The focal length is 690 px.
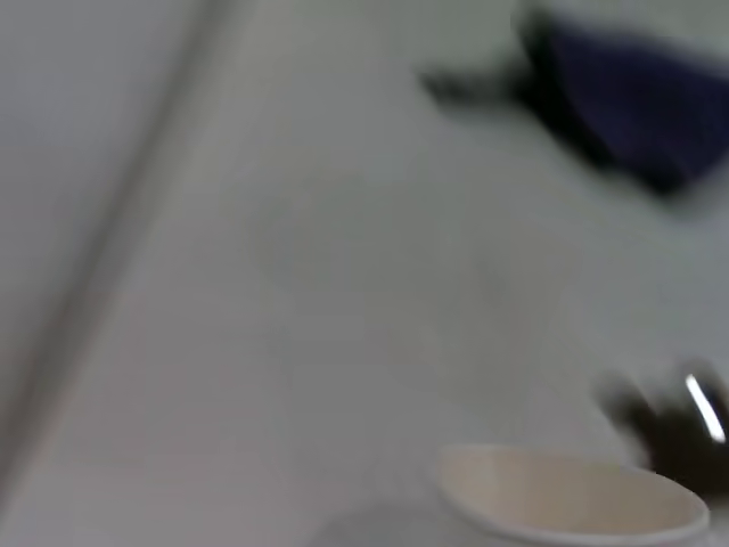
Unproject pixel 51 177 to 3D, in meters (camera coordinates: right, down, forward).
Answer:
(-0.141, -0.046, 0.325)

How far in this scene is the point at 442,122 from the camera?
0.461 meters

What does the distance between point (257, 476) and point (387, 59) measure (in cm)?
30.5

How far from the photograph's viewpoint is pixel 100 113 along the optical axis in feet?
1.145

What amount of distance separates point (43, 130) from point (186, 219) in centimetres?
11.6

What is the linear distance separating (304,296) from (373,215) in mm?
69

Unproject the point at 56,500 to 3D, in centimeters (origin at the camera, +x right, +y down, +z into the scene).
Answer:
(-14.1, 10.5, 32.8)

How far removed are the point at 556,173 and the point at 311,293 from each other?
17.6 cm

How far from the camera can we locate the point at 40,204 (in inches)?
12.70

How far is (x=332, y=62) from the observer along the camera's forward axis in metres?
0.489

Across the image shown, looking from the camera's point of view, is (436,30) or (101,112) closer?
(101,112)

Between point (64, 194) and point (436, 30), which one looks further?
point (436, 30)

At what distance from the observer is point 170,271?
0.397 meters

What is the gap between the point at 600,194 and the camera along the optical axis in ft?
1.410

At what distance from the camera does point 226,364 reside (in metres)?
0.364

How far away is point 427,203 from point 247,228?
0.110 meters

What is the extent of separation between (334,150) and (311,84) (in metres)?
0.062

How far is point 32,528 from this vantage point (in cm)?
32.1

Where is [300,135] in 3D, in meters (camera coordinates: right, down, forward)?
(-0.037, -0.092, 0.453)

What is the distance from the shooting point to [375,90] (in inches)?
18.76
